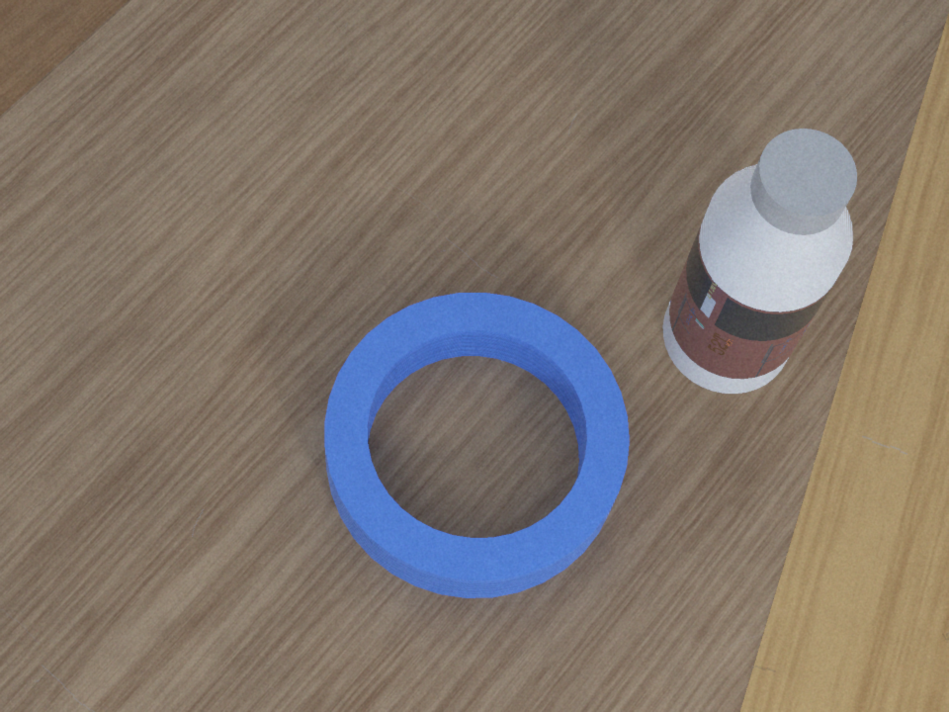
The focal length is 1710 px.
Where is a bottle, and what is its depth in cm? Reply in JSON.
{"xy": [762, 263], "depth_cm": 53.8}
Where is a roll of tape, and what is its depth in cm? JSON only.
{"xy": [509, 342], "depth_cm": 60.9}
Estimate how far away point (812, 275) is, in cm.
54.1
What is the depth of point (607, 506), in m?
0.58
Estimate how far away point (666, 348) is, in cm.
63.1
